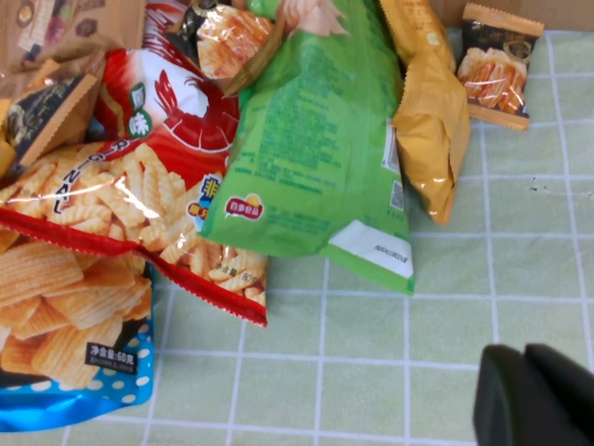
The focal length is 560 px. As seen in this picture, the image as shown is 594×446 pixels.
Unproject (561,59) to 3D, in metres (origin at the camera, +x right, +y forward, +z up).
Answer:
(0.195, 0.414, 0.128)

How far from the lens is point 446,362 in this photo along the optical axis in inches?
12.89

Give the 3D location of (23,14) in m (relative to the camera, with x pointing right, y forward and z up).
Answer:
(-0.198, 0.414, 0.161)

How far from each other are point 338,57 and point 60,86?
0.177 metres

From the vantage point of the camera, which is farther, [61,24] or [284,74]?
[61,24]

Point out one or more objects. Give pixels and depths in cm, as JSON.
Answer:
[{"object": "green bag", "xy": [316, 158], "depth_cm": 28.9}]

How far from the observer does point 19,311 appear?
1.002 feet

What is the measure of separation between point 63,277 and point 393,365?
19.8 cm

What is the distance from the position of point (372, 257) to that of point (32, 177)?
20.7cm

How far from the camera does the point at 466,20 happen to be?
41.3 centimetres

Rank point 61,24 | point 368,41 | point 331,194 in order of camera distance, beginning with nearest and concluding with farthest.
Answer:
point 331,194
point 368,41
point 61,24

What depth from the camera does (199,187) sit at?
33.5 centimetres

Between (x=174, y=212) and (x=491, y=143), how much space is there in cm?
22.0

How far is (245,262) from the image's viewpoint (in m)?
0.331

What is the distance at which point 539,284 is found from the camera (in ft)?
1.121

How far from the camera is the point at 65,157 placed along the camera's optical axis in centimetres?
35.1

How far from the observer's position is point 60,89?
354 mm
